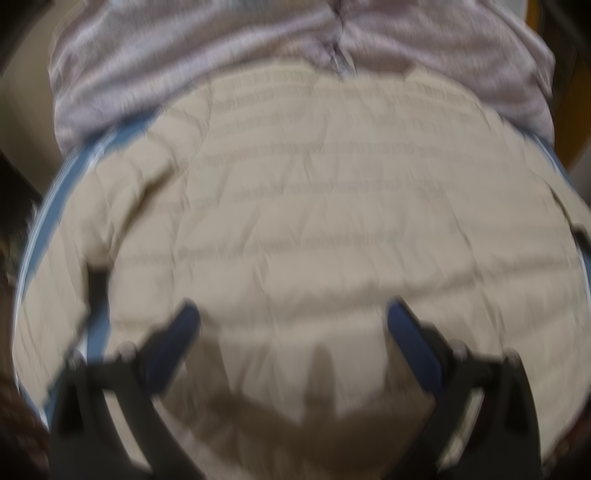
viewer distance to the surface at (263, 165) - 168 millimetres
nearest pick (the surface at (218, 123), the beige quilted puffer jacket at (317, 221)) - the beige quilted puffer jacket at (317, 221)
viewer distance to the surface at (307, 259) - 126 millimetres
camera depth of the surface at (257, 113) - 202 millimetres
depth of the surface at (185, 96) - 222 millimetres
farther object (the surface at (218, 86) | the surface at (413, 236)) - the surface at (218, 86)
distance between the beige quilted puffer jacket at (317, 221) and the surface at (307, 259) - 27 millimetres
